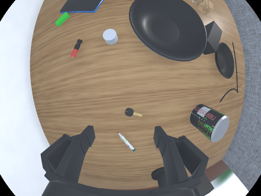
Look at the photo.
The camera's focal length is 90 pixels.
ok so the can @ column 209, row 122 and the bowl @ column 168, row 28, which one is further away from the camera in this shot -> the bowl
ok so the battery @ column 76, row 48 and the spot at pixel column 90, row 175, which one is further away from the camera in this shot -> the spot at pixel column 90, row 175
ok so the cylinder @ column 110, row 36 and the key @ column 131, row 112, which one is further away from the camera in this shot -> the key
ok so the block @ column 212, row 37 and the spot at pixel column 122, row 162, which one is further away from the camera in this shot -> the spot at pixel column 122, row 162
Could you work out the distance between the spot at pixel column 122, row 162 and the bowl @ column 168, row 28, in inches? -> 17.7 inches
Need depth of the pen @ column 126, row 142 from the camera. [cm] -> 25.1 centimeters
